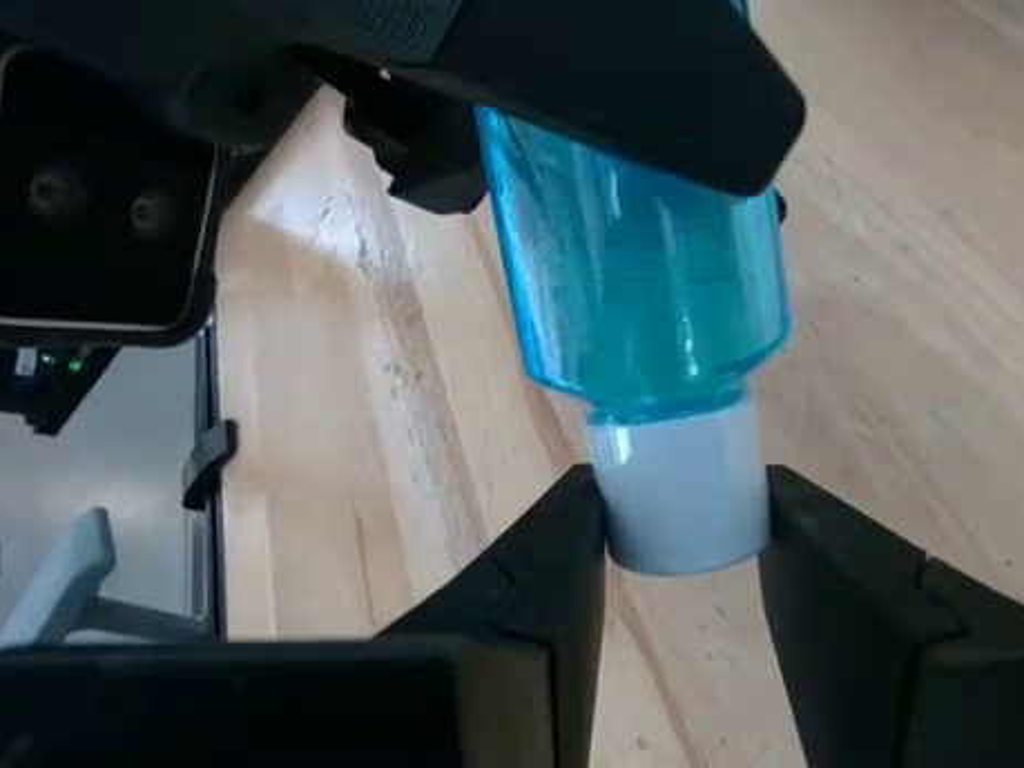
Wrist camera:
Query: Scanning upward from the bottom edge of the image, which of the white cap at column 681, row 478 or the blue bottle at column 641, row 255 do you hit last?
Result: the blue bottle
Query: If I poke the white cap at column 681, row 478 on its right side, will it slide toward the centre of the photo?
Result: yes
